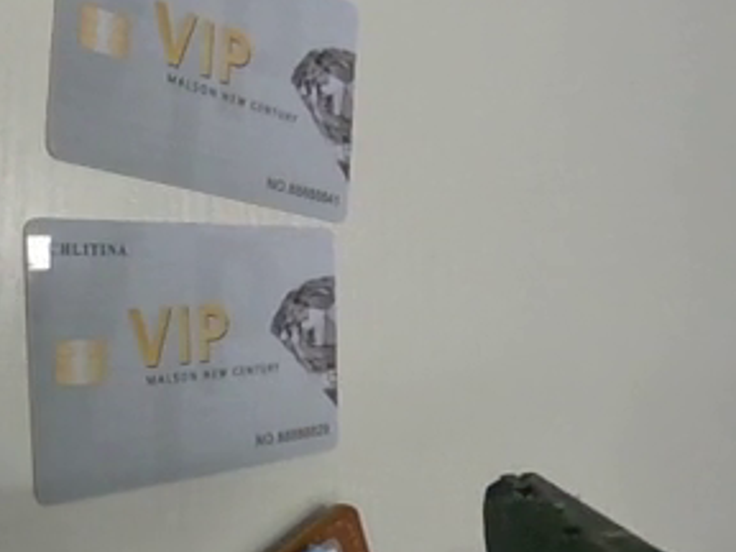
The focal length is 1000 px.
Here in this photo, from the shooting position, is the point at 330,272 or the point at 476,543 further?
the point at 476,543

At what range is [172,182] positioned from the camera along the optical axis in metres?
0.21

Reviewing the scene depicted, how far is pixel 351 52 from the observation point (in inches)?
9.99

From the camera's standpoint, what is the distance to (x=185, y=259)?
209 millimetres

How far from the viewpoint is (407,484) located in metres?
0.27

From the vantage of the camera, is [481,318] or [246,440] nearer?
[246,440]

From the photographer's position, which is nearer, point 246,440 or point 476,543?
point 246,440

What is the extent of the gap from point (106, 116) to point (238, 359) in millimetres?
60

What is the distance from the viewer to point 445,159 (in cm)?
28.5

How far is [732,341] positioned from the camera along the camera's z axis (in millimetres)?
449

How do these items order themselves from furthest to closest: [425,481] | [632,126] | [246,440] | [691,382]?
1. [691,382]
2. [632,126]
3. [425,481]
4. [246,440]

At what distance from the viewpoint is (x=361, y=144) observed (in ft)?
0.84

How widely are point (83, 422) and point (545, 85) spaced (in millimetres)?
197

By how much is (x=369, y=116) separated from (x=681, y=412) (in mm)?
216

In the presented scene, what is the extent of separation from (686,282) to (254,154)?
241mm

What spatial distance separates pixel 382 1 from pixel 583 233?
0.12 meters

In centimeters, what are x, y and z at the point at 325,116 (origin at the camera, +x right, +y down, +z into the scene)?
(-1.1, -3.8, 24.5)

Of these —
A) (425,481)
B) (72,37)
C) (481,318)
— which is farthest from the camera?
(481,318)

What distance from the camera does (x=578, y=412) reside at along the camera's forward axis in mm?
341

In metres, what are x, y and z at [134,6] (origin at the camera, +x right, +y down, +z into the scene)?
(-0.047, -0.054, 0.201)

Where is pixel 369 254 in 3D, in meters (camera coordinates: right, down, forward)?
(0.000, -0.005, 0.257)

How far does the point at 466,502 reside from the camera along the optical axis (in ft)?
0.95

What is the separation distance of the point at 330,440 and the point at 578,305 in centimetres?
13.0
